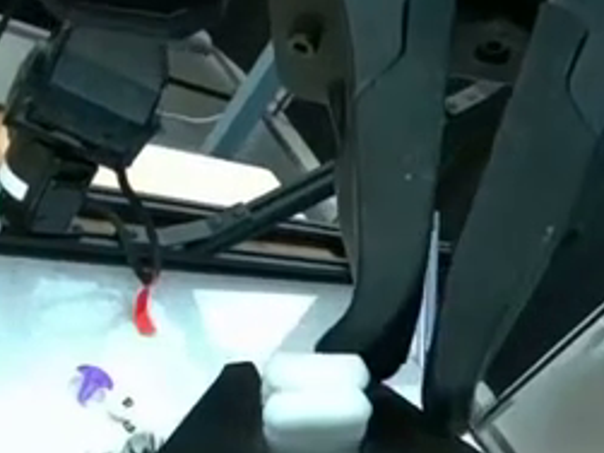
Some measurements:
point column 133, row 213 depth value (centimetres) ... 60.8
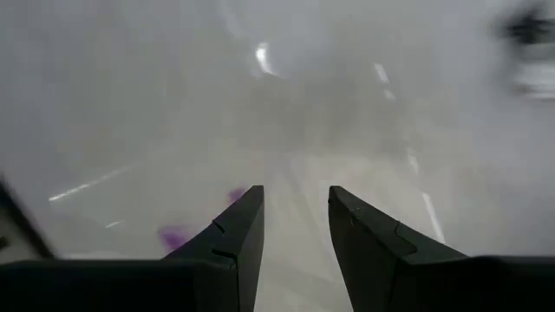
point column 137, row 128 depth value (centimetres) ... 18.4
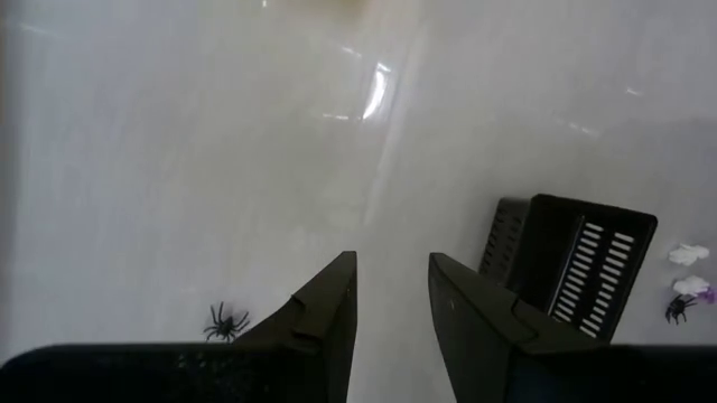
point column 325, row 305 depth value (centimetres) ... 7.2
